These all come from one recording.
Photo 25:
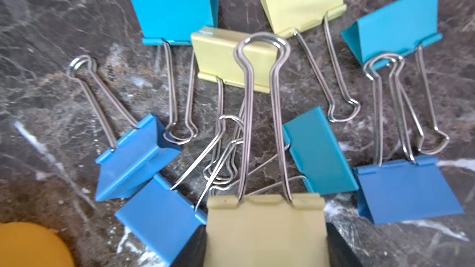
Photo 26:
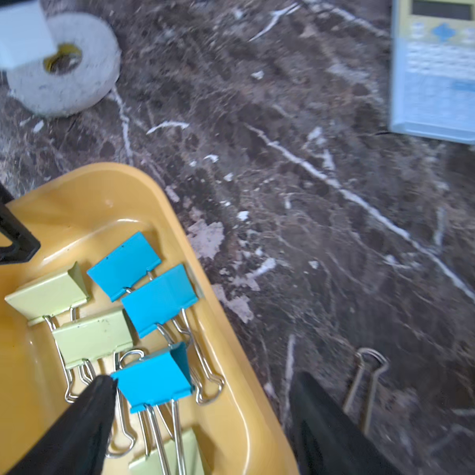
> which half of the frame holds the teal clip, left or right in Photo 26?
Left
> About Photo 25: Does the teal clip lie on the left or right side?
Right
